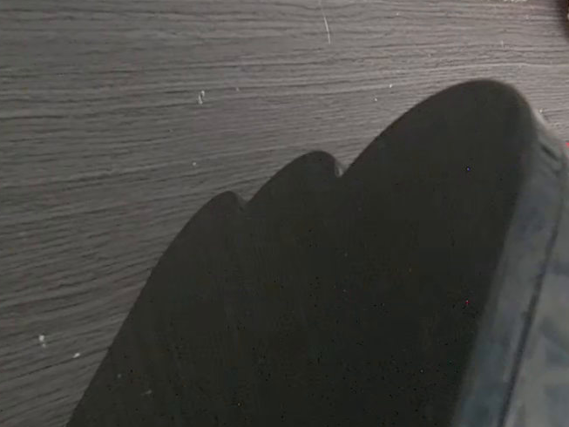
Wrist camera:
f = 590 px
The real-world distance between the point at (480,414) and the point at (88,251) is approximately 19 cm.
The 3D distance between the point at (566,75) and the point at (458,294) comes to 41 cm.
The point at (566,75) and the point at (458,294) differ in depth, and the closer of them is the point at (458,294).
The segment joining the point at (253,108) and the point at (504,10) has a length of 22 cm.
